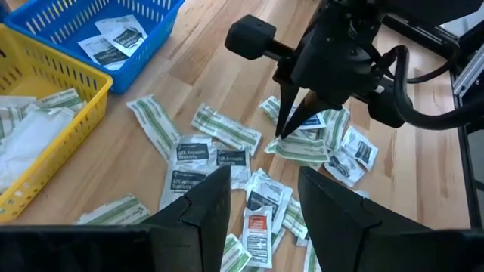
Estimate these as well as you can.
With x right, y down, z forward as the camera axes, give the position of the strip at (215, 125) relative to the gripper's fingertips in cm. -> -4.4, -3.5, 19.4
